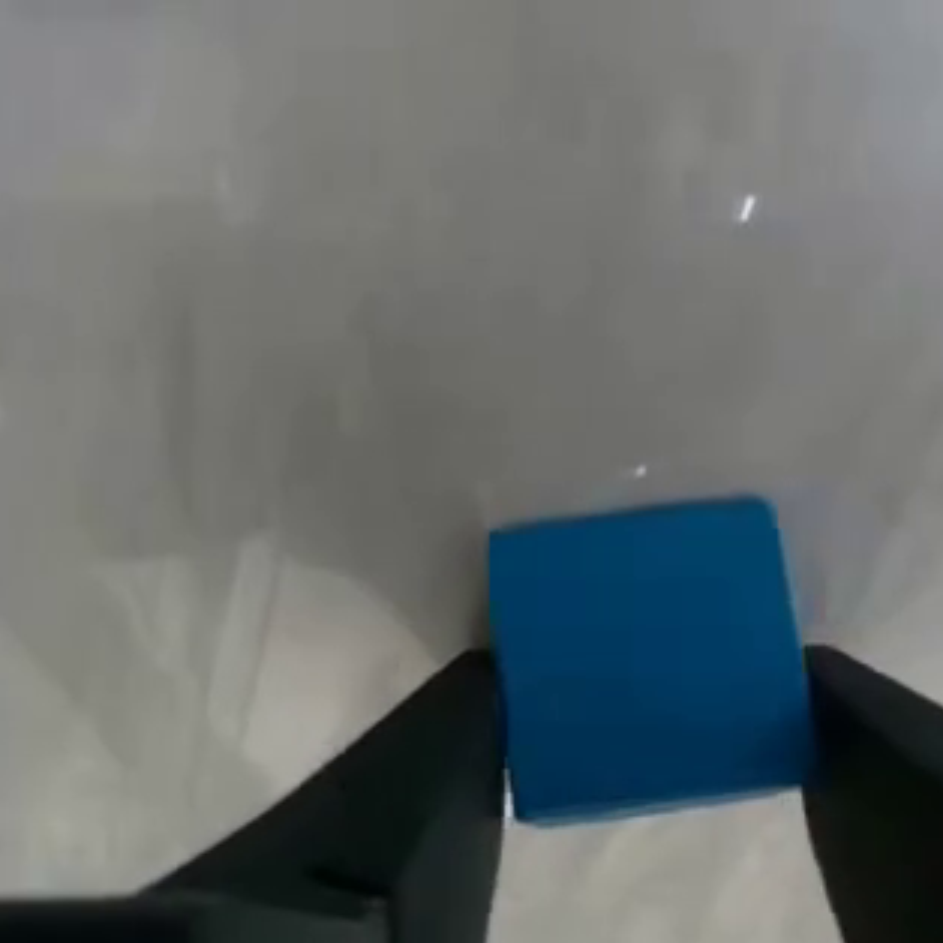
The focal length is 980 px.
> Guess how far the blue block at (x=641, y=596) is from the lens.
3.8 in
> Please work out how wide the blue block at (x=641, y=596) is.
1.1 in
